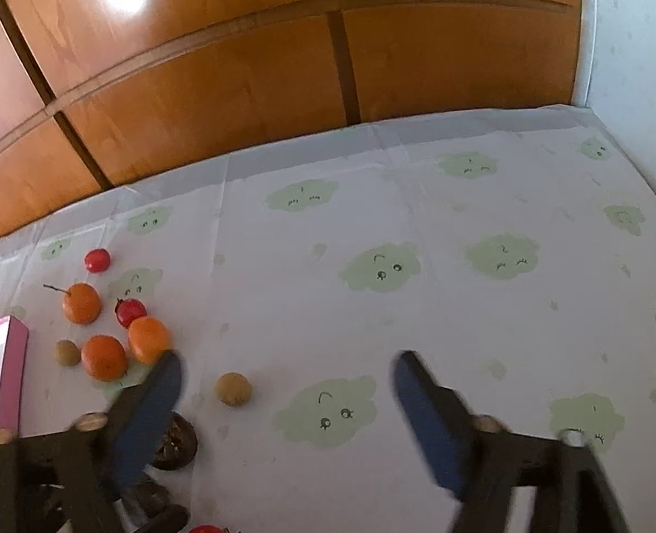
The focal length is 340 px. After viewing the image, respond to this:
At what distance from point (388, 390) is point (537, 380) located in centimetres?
10.6

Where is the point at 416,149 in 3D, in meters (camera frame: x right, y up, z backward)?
(0.100, 0.129, -0.351)

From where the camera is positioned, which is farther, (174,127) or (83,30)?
(174,127)

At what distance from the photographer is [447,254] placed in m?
0.26

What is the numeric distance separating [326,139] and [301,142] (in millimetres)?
30

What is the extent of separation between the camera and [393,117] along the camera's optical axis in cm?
41.3

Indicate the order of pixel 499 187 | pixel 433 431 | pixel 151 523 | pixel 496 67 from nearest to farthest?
pixel 433 431, pixel 151 523, pixel 499 187, pixel 496 67

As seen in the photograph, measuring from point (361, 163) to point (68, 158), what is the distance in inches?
16.68

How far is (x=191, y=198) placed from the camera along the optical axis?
35.4 cm

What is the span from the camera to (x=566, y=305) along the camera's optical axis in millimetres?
216

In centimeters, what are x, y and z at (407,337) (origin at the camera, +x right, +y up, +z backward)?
(5.6, -4.9, -22.5)

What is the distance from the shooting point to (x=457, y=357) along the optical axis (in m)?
0.21

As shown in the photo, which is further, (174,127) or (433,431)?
(174,127)

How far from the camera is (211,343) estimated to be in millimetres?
242

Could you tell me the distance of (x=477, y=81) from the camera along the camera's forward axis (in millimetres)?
374

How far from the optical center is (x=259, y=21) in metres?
0.30

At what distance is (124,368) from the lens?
22.7 centimetres

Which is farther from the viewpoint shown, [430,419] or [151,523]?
[151,523]

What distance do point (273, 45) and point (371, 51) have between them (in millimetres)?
115

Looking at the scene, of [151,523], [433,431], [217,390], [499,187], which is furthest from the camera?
[499,187]

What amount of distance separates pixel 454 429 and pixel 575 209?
31.0 cm

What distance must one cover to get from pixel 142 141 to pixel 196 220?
17.6 cm

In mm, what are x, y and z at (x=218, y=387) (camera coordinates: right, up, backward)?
(-70, -80, -202)
